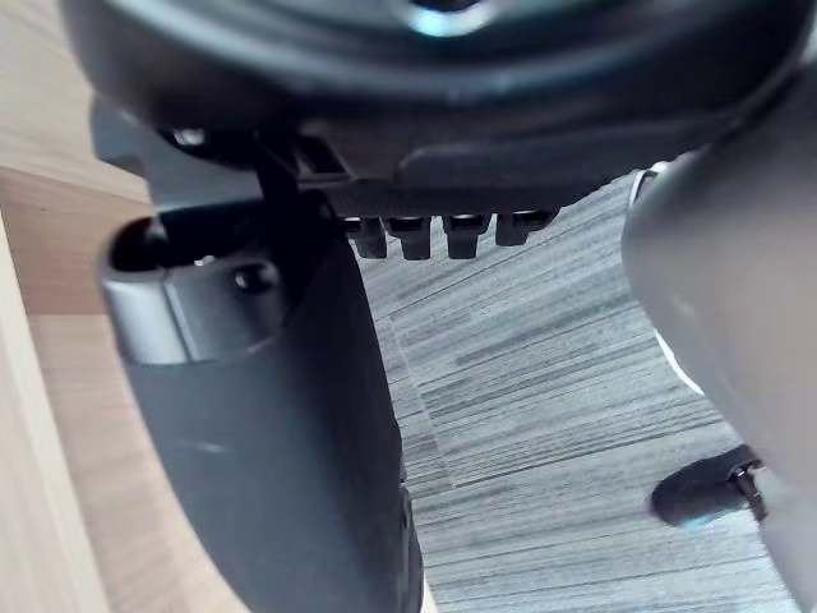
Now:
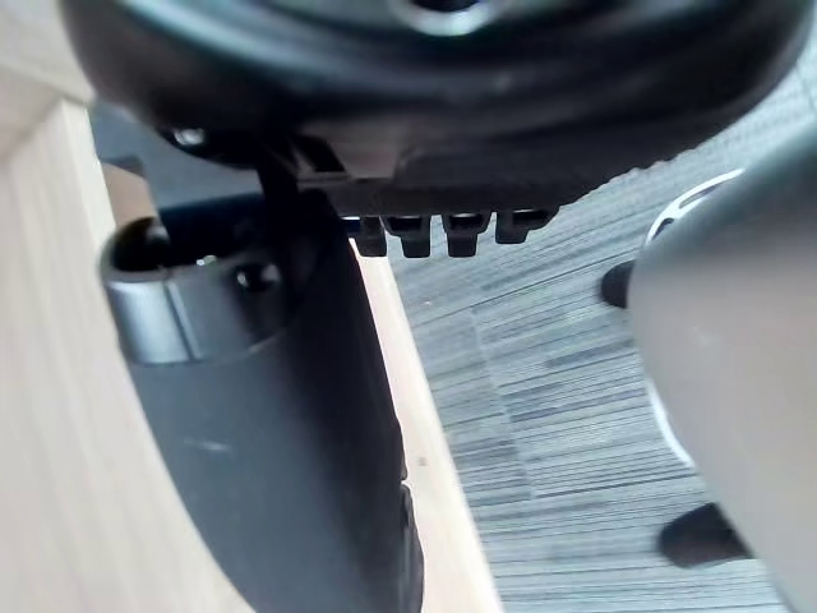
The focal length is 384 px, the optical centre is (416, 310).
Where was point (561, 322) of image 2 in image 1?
[465, 322]
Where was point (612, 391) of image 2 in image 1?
[512, 382]
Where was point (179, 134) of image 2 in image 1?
on the gripper
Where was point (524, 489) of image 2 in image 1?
[445, 480]
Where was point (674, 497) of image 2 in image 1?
[571, 476]
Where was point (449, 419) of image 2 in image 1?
hidden
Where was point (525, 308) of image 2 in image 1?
[435, 312]
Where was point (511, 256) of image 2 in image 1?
[420, 265]
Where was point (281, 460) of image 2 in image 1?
on the gripper
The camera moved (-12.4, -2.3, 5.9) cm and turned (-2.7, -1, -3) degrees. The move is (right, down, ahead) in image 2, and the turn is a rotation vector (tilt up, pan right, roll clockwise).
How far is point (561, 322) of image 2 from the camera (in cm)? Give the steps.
Match in image 1: (465, 322)
Lens distortion: small
With the camera's turn undone = (465, 322) rotated by (2.7, 1, 3) degrees = (472, 307)
Shift in x = 472 - 561 = -89 px
Pixels from centre = 472 - 416 = 56 px
Depth = (focal length × move right - pixels from centre × move ahead) / shift = (384 × (-12.4) - 56 × 5.9) / (-89) = (-4761.6 - 330.4) / (-89) = -5092 / (-89) = 57.2 cm
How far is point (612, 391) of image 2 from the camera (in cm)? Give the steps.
Match in image 1: (512, 382)
Lens distortion: small
With the camera's turn undone = (512, 382) rotated by (2.7, 1, 3) degrees = (515, 369)
Shift in x = 515 - 612 = -97 px
Pixels from centre = 515 - 416 = 99 px
Depth = (focal length × move right - pixels from centre × move ahead) / shift = (384 × (-12.4) - 99 × 5.9) / (-97) = (-4761.6 - 584.1) / (-97) = -5345.7 / (-97) = 55.1 cm
